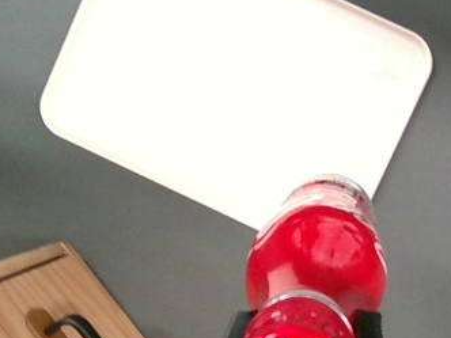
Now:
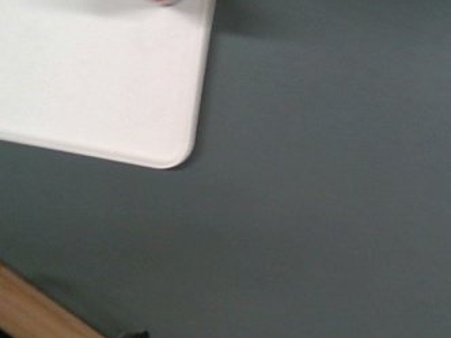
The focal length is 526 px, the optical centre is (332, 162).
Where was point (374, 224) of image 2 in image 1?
out of view
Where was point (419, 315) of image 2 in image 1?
out of view
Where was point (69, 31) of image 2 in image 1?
[268, 103]
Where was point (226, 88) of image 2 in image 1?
[401, 195]
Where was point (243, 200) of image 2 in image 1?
[385, 305]
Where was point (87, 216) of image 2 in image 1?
[225, 282]
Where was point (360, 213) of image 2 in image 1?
out of view
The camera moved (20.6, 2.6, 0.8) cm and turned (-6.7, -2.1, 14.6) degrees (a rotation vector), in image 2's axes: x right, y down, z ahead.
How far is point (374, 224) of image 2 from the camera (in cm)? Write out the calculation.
Same point in image 1: out of view, so can't triangulate
Estimated depth ≈ 58.3 cm
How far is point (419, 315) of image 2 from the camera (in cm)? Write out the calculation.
Same point in image 1: out of view, so can't triangulate
Estimated depth ≈ 60.1 cm
